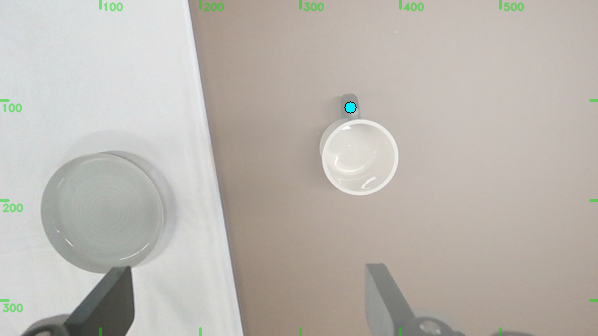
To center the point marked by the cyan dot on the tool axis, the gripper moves 11.2 cm to the right and 4.7 cm up.
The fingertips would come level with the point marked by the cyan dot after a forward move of 35.6 cm.
